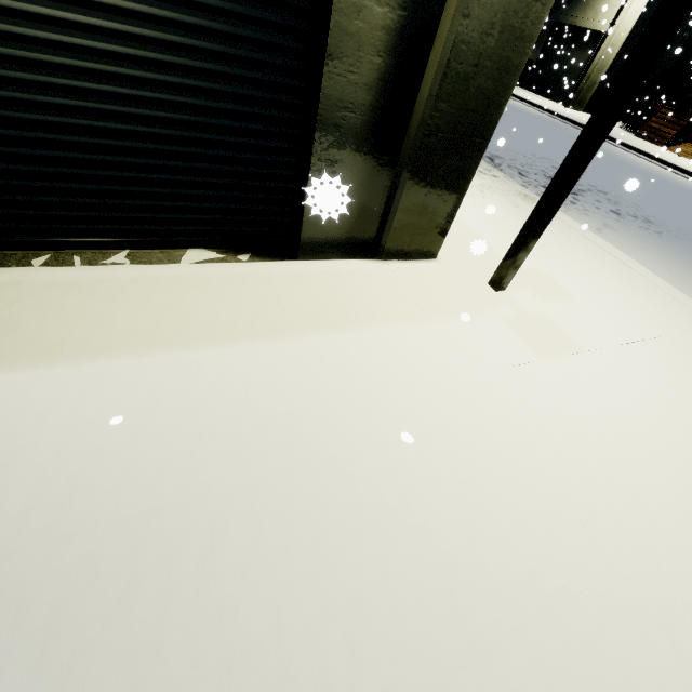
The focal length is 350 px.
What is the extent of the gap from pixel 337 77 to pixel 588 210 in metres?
9.21

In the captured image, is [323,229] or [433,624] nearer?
[433,624]

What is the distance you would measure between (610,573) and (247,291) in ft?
12.1

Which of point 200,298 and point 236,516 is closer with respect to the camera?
point 236,516

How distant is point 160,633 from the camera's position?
5.46ft

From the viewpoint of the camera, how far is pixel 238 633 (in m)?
1.73

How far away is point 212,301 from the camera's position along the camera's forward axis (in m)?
3.33

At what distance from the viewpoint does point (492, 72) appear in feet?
10.9

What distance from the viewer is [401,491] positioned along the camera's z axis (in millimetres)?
2438

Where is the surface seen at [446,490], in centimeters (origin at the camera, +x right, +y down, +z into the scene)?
(73, 105, 251)

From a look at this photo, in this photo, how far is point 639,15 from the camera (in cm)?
2288

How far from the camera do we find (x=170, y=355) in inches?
110

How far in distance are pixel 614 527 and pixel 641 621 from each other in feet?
1.88

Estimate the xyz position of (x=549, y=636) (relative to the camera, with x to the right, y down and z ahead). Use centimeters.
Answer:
(118, 169, 201)

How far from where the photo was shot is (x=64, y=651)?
1.57 meters

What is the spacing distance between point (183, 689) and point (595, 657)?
2.22 metres

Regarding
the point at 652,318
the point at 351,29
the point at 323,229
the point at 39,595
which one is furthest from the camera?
the point at 652,318

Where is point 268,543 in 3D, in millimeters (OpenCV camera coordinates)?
(-454, 1158, 2031)

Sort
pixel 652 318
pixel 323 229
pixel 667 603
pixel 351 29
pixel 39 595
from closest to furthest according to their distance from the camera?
pixel 39 595
pixel 667 603
pixel 351 29
pixel 323 229
pixel 652 318

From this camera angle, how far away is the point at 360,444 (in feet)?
8.52

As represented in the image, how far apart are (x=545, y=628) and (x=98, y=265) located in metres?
4.70

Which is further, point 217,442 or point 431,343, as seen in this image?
point 431,343

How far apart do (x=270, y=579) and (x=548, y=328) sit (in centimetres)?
409
